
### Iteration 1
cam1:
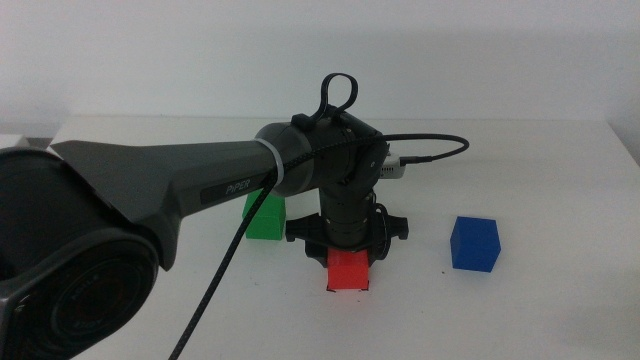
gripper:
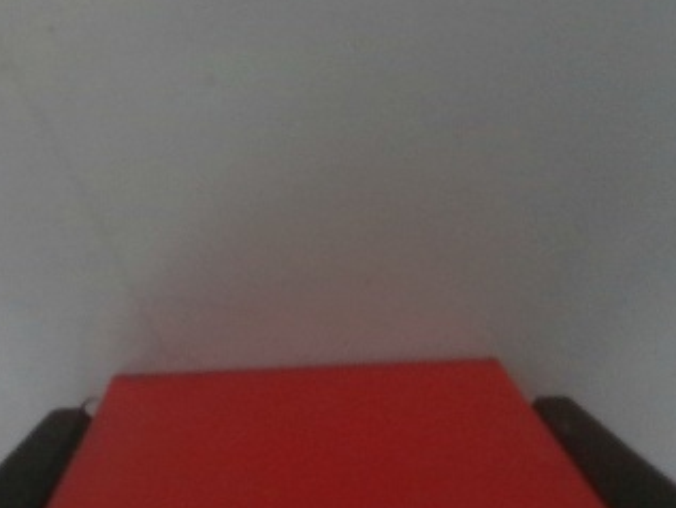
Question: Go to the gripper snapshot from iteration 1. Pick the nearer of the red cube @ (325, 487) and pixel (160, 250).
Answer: the red cube @ (325, 487)

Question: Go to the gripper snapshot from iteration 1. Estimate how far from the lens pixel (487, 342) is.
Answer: around 130 mm


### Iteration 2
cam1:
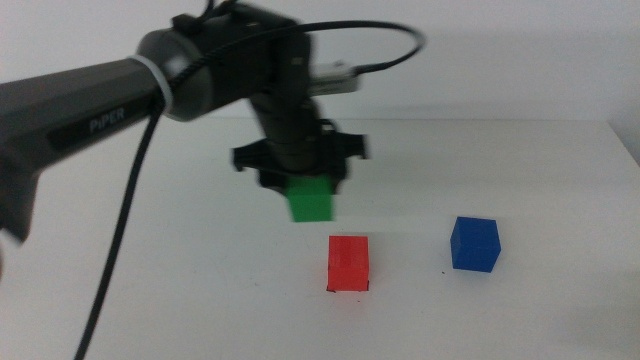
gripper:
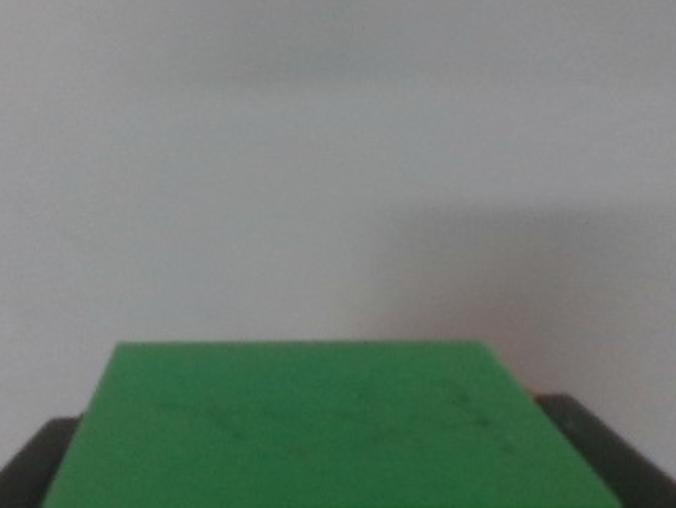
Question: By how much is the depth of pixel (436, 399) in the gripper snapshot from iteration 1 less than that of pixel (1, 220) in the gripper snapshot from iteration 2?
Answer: 103 mm

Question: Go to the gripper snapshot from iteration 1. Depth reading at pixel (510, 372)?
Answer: around 131 mm

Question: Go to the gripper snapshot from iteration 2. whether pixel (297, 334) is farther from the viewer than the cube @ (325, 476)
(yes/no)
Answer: yes

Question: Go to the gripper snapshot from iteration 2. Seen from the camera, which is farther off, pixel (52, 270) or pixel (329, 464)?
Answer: pixel (52, 270)

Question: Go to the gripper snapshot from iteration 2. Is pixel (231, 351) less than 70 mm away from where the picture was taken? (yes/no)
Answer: no

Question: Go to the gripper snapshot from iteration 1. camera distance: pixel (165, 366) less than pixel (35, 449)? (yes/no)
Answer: no

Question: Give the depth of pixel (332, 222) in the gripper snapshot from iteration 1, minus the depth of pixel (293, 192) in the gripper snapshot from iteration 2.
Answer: -106 mm

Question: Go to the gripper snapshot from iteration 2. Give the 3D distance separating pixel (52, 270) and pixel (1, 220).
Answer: around 16 mm

